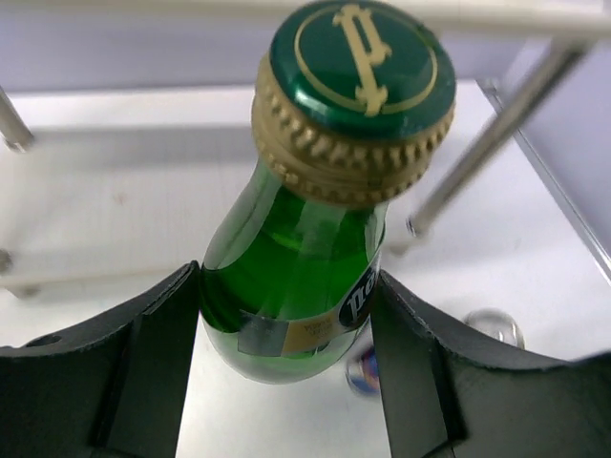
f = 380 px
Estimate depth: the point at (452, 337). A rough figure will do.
Around 8 cm

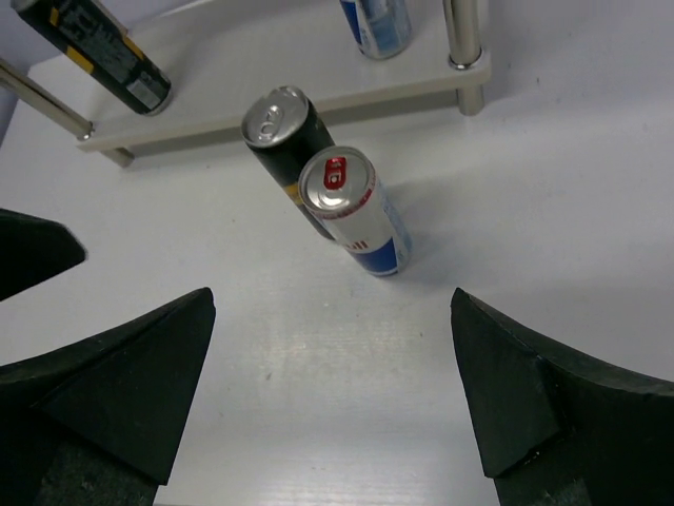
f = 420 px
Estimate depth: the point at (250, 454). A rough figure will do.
Around 36 cm

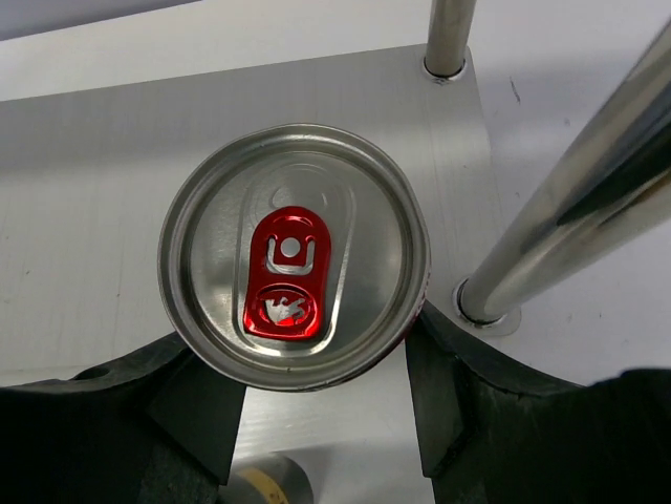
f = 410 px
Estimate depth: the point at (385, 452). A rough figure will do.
Around 27 cm

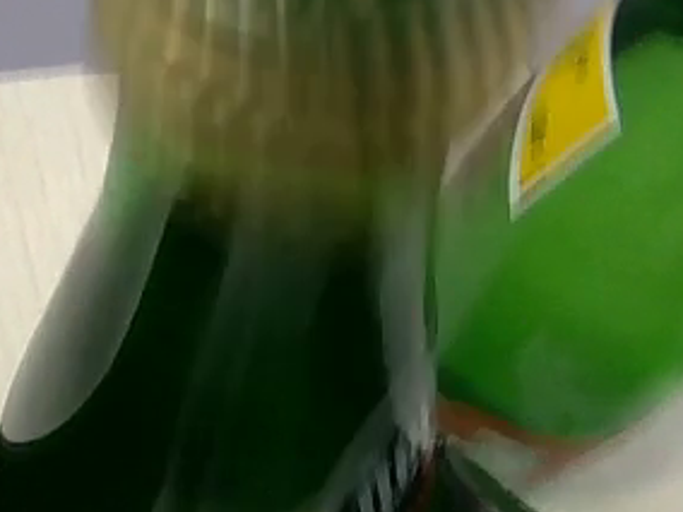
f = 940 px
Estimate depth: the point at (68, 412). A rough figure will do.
Around 12 cm

